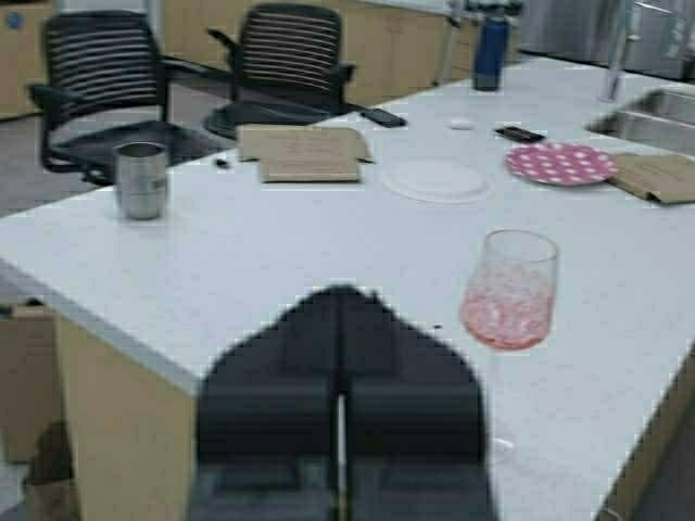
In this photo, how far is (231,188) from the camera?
3.977 feet

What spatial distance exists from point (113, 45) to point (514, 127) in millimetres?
1335

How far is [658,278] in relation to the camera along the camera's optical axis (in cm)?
101.3

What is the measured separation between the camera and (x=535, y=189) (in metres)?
1.301

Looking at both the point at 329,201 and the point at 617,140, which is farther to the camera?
the point at 617,140

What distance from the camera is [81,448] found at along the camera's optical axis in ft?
3.439

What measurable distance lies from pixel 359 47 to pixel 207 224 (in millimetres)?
3655

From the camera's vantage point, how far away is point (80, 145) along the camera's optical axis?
2.248 m

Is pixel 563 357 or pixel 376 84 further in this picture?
pixel 376 84

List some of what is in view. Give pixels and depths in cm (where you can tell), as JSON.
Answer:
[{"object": "glass", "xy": [507, 314]}, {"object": "white plate", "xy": [436, 180], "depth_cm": 130.8}]

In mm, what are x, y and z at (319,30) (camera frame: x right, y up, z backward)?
(-110, 897, -2582)

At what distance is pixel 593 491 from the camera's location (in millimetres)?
639

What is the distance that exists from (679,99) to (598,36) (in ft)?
4.713

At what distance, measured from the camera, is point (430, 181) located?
1.301 m

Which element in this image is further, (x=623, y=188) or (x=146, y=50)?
(x=146, y=50)

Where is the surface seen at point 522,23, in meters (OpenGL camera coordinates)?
(0.852, 1.284, -3.587)

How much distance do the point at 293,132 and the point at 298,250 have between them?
51.1 centimetres

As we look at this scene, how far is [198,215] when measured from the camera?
43.50 inches
